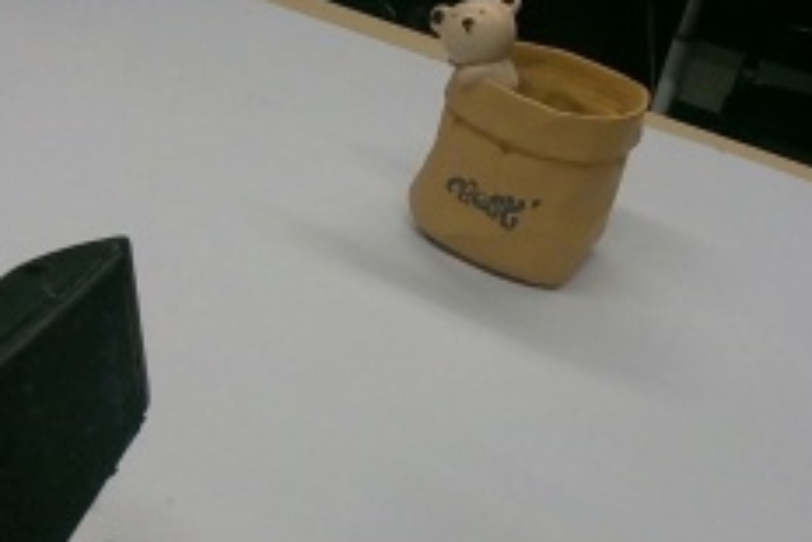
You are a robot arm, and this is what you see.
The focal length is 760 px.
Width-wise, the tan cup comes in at 2.8 inches.
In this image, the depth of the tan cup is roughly 11.3 inches.
